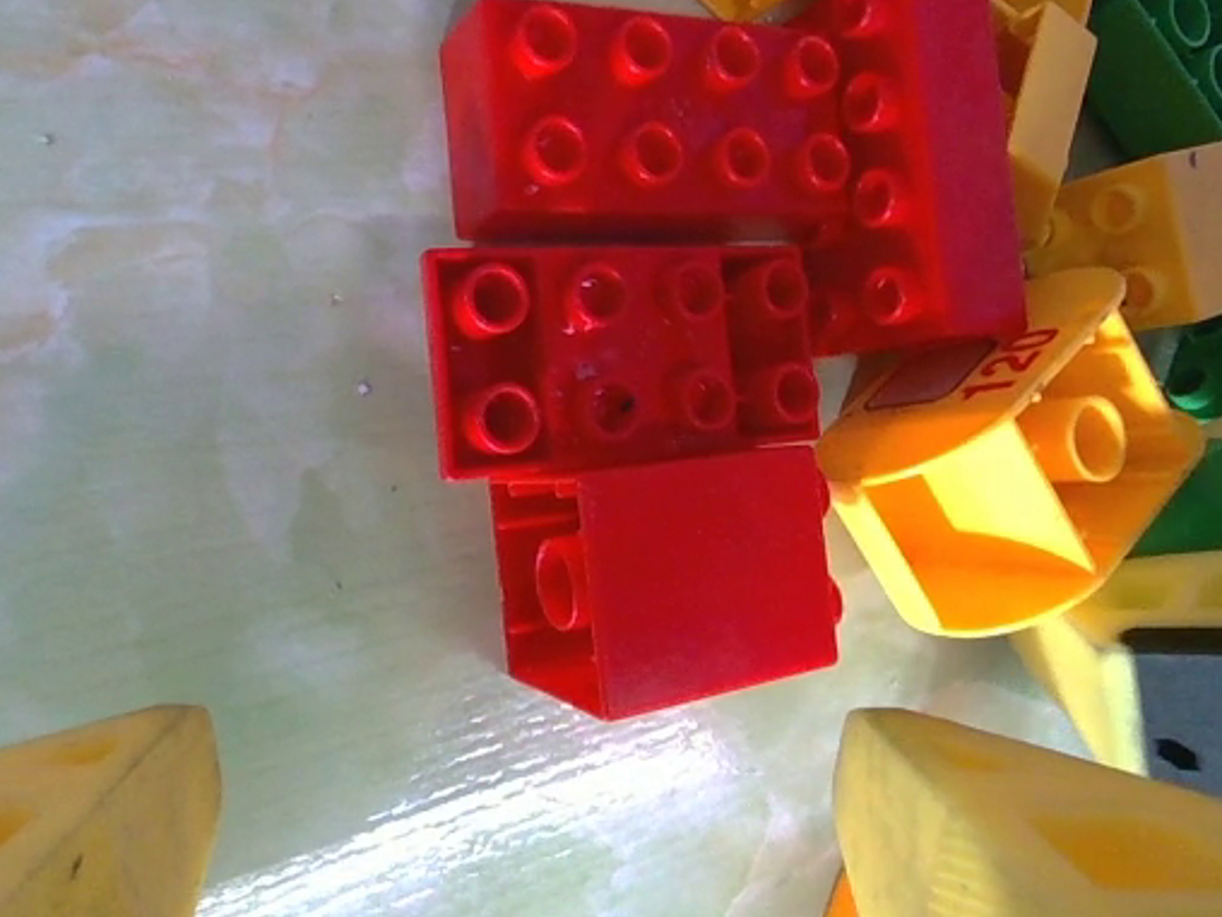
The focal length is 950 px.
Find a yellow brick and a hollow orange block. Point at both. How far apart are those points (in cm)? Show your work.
Yellow brick: at (1184, 222), depth ≈ 17.2 cm
Hollow orange block: at (999, 472), depth ≈ 13.9 cm
Difference in the image plane ≈ 6.7 cm
Depth difference = 17.2 - 13.9 = 3.3 cm
Distance = √(difference in the image plane² + depth difference²) = √(6.7² + 3.3²) = 7.5 cm
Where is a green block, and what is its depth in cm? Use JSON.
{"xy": [1213, 516], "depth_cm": 16.5}
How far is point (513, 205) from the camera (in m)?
0.132
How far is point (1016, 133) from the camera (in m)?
0.157
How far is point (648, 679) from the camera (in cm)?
12.2
